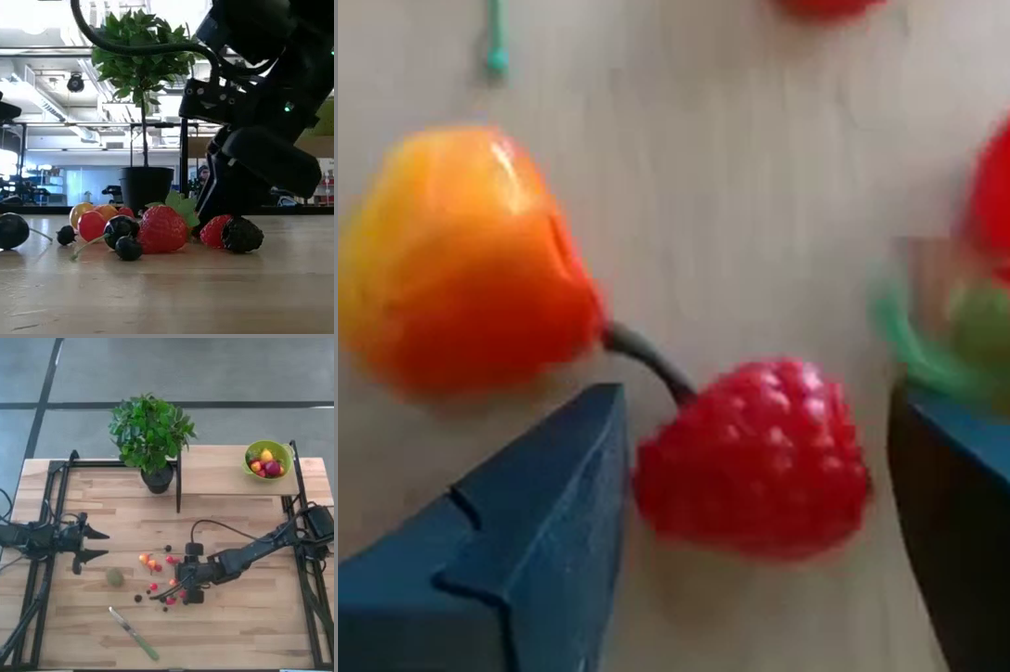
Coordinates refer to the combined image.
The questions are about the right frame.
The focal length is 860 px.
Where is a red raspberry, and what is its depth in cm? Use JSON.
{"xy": [753, 460], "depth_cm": 10.0}
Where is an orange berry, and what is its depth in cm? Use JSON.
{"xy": [459, 261], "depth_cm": 8.9}
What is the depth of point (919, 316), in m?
0.121
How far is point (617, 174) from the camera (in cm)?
11.7
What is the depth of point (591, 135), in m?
0.118
